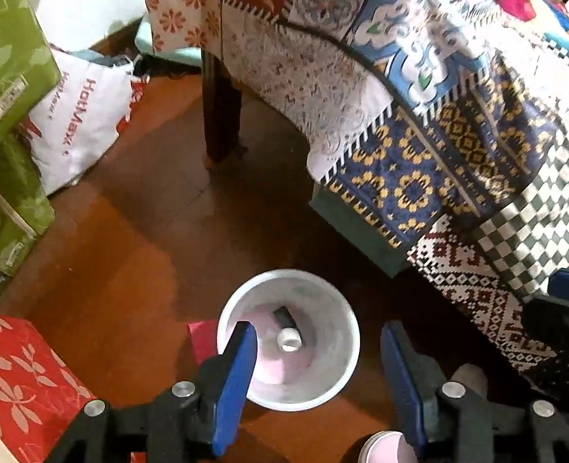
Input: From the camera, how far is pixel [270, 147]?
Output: roughly 71.2 cm
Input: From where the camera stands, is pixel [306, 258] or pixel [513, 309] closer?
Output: pixel [513, 309]
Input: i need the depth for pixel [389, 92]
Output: roughly 23.2 cm
